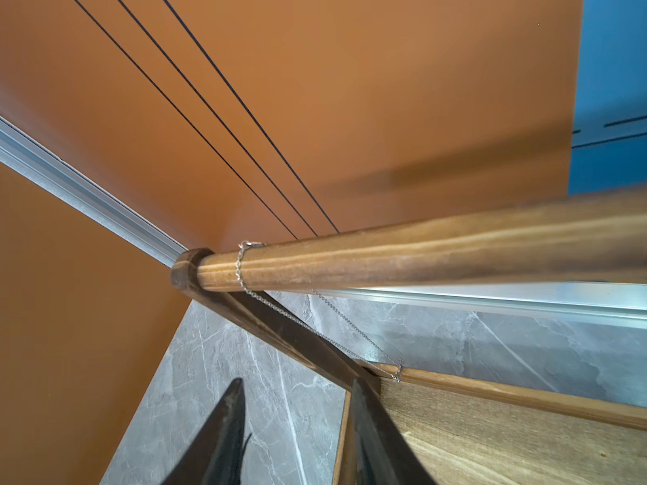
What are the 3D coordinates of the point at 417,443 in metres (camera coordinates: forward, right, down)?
(0.260, 0.084, 0.170)

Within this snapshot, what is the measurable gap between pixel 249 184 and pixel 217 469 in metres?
0.285

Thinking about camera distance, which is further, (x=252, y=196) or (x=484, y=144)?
(x=252, y=196)

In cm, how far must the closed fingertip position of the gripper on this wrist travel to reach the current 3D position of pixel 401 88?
17.8

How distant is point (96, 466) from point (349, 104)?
2.204ft

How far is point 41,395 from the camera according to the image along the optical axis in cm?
39.8

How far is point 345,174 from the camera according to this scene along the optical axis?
0.857ft

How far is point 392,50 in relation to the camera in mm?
166

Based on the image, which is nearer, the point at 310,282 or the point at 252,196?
the point at 310,282

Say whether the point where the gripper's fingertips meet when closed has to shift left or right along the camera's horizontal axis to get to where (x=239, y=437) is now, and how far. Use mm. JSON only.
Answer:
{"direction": "left", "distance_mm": 18}

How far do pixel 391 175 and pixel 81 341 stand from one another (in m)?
0.567

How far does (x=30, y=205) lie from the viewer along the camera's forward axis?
39.6 centimetres

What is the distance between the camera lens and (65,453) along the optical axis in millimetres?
419

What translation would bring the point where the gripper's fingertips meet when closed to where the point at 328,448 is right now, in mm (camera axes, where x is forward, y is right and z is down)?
(198, 13, 154)

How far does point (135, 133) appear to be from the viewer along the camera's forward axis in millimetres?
296

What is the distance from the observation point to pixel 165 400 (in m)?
0.449

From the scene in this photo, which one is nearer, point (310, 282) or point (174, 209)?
point (310, 282)

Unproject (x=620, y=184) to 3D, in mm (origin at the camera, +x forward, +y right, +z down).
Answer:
(200, 196, -36)

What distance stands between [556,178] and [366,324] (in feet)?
0.743

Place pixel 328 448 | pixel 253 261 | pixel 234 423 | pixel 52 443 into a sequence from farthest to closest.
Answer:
pixel 52 443 > pixel 328 448 > pixel 253 261 > pixel 234 423

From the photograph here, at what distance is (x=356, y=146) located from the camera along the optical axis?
230mm

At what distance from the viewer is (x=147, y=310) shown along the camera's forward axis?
53.3 centimetres

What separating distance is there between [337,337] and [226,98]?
11.13 inches

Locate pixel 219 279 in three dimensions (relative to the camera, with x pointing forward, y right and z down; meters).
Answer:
(0.119, -0.047, 0.015)

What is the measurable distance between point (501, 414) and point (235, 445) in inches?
9.88

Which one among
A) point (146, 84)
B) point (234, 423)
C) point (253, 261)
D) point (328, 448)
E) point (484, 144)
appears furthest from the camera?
point (328, 448)

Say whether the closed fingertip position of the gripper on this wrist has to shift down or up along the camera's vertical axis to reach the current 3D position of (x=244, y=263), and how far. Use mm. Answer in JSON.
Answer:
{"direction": "up", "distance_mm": 41}
